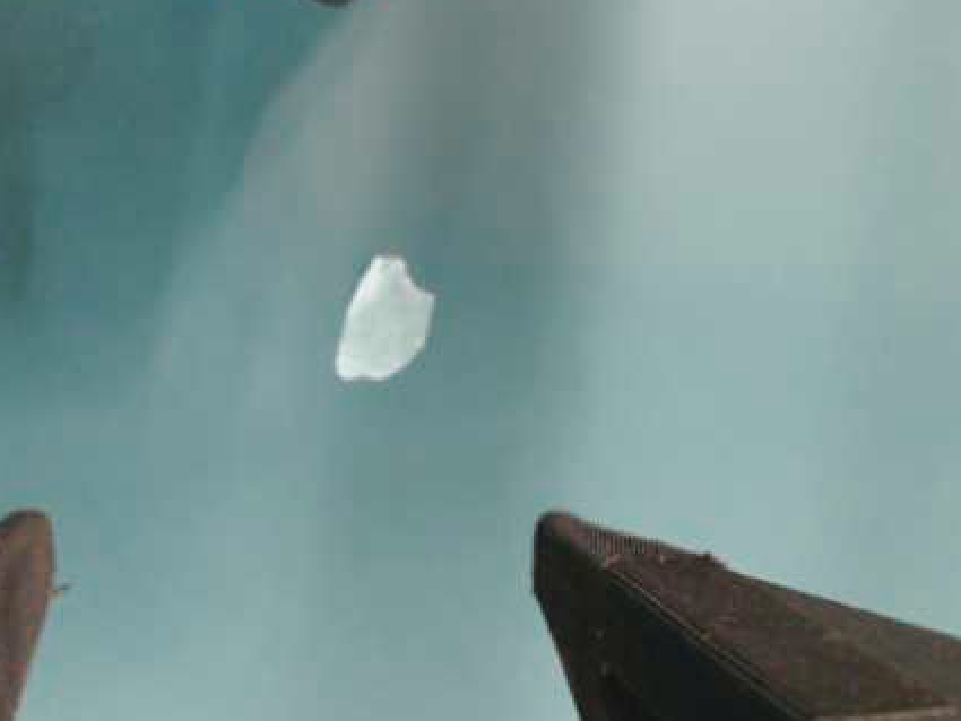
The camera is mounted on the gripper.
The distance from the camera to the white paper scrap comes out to 8.0 in.
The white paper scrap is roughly 0.5 in across.
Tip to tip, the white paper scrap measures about 0.7 in.
